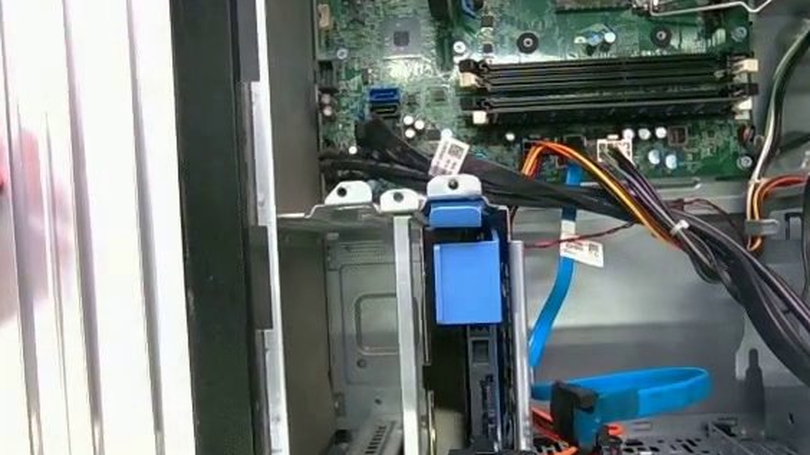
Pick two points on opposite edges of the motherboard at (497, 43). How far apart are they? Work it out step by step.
Real span ≈ 24.4 cm
Edge pixels: (318, 43), (750, 43)
Apparent span = 750 - 318 = 432 px
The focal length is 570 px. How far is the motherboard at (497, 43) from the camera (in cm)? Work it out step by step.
Distance = focal length · real span / apparent span = 570 · 24.4 / 432 = 32.2 cm
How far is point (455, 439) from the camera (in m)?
0.190
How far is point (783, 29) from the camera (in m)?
0.325
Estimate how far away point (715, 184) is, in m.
0.324
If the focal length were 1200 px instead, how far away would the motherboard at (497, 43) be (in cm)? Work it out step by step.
Distance = focal length · real span / apparent span = 1200 · 24.4 / 432 = 67.8 cm
